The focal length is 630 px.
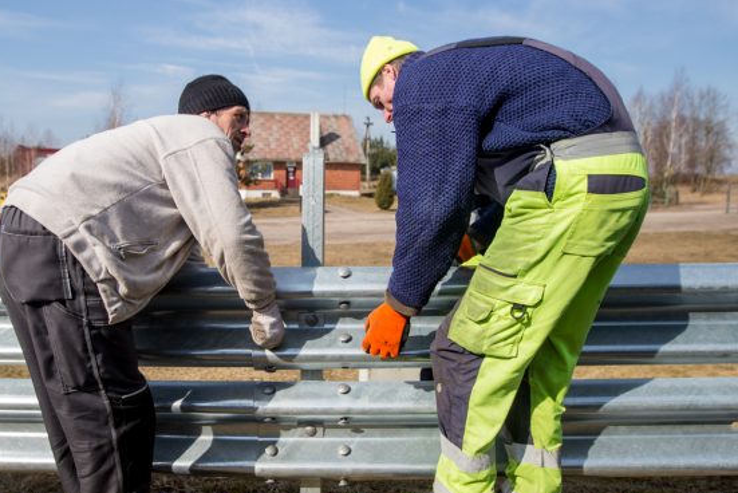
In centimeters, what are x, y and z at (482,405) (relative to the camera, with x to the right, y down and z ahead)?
(38, 54, 216)

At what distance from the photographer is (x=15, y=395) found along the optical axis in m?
2.38

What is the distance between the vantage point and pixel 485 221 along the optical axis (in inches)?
100

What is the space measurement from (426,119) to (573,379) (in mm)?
1340

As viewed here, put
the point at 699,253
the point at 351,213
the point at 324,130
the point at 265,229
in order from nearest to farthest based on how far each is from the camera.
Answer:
the point at 699,253 < the point at 265,229 < the point at 351,213 < the point at 324,130

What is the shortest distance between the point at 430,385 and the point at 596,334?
2.20 feet

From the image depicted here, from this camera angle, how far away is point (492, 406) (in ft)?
7.08

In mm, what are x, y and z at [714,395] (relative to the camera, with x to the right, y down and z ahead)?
(1344, 585, 2573)

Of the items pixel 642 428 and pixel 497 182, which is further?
pixel 642 428

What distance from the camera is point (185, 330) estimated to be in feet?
7.87

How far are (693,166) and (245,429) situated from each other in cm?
6595

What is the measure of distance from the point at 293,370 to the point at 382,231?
56.1ft

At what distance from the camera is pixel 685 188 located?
189ft

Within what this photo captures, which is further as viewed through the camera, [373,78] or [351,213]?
[351,213]

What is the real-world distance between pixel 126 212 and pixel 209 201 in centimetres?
28

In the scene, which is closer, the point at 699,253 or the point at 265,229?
the point at 699,253

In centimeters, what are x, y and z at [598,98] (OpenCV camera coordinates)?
(73, -47, 207)

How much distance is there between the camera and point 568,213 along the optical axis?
1995mm

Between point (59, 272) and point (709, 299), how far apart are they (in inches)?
92.9

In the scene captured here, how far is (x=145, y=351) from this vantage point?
2.38m

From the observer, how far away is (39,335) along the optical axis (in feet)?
6.61

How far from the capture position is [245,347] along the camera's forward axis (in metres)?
2.38

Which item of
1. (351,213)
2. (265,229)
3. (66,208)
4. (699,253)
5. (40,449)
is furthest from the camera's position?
(351,213)
